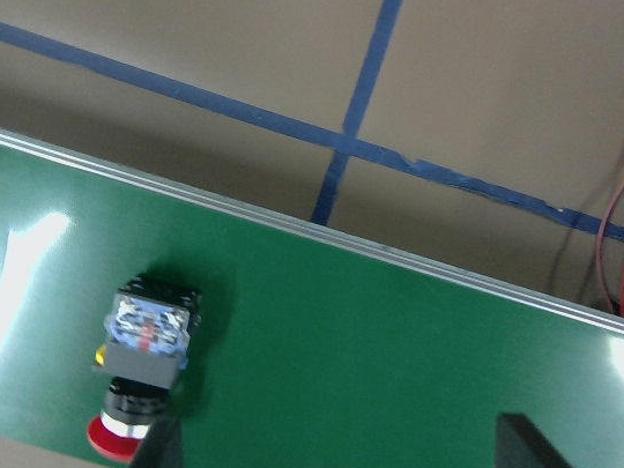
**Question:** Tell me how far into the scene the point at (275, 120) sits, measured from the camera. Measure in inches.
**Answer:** 12.1

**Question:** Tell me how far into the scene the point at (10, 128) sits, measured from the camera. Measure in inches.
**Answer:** 12.1

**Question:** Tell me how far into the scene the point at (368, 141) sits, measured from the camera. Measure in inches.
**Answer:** 12.1

